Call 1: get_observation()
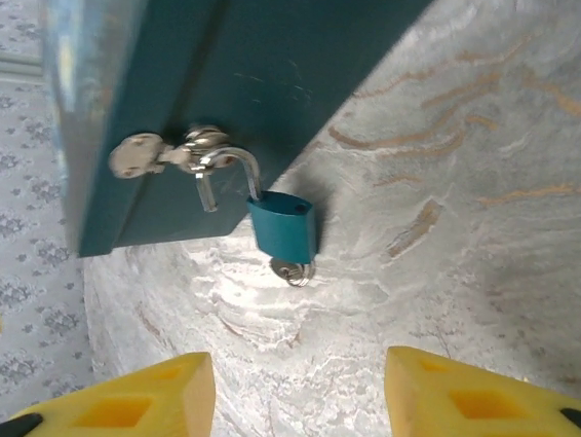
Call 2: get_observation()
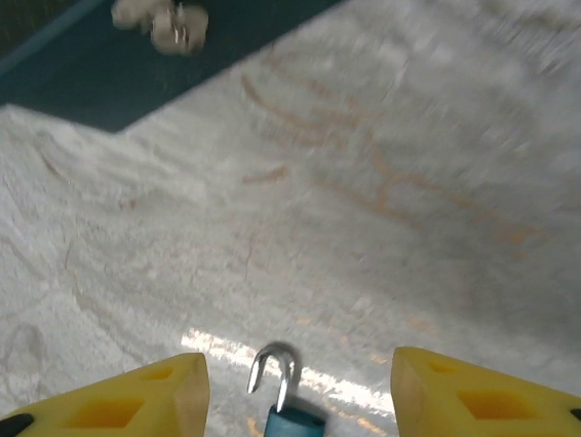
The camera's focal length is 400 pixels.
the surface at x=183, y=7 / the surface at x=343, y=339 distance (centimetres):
14.2
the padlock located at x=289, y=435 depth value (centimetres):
16.4
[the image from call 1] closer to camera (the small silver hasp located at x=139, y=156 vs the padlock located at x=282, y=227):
small silver hasp
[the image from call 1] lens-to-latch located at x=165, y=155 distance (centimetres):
12.4
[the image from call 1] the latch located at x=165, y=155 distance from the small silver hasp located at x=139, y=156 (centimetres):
0.8
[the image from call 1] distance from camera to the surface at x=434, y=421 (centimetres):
6.4
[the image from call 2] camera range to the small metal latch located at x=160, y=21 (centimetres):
14.4
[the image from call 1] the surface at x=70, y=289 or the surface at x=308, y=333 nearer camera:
surface at x=308, y=333
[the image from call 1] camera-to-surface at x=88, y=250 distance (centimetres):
16.7
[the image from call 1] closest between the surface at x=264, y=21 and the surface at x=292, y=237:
surface at x=264, y=21
